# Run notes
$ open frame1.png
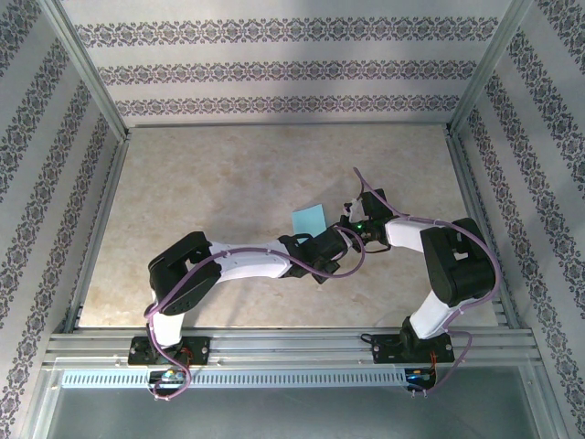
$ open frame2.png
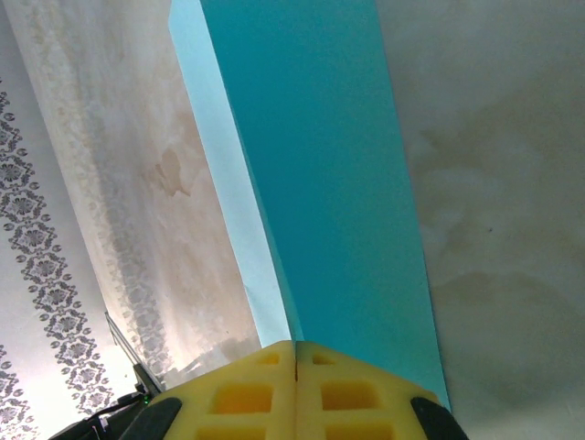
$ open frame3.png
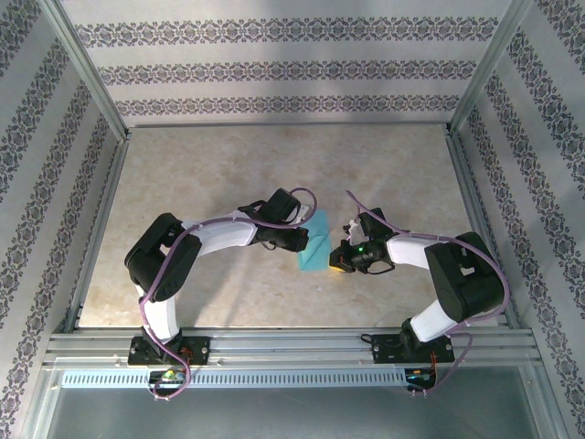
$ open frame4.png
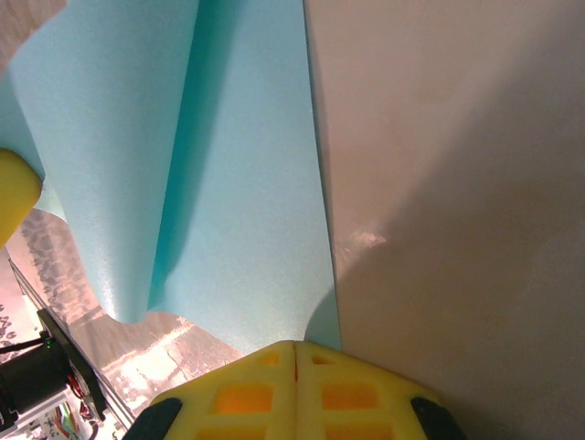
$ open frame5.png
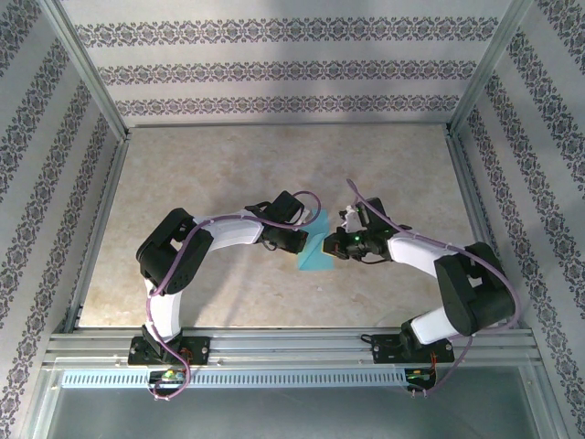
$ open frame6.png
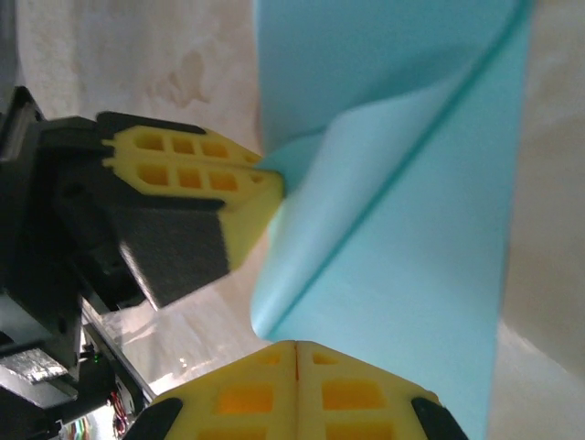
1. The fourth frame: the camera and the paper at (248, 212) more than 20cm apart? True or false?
false
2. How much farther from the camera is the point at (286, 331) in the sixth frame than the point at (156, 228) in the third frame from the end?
6.4cm
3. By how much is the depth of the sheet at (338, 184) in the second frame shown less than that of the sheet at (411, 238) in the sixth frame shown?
2.5cm
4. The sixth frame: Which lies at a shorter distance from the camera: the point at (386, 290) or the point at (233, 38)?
the point at (386, 290)
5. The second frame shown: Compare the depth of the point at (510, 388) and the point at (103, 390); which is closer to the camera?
the point at (510, 388)
